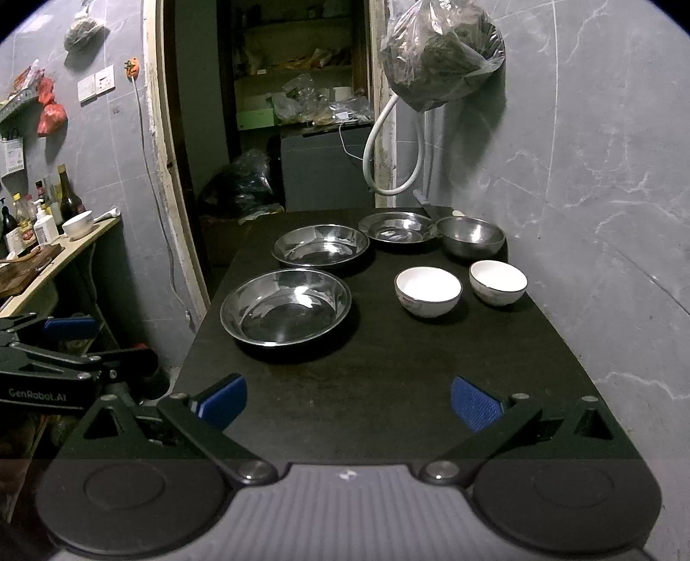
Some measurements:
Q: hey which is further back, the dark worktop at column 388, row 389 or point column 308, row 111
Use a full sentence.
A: Seen from the camera, of the dark worktop at column 388, row 389 and point column 308, row 111 the further one is point column 308, row 111.
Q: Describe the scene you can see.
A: A dark table stands against a grey marbled wall, with shiny metal dishes and two white bowls on it. To the left is a narrow shelf with bottles, and behind the table a doorway opens onto cluttered shelves. Black gripper parts with blue pads are in the foreground.
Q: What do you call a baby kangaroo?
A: A joey.
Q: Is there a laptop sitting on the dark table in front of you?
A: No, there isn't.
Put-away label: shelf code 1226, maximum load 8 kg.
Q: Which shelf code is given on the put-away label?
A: The shelf code is 1226.
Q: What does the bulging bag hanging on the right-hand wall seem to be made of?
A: It seems to be made of thin, see-through plastic.
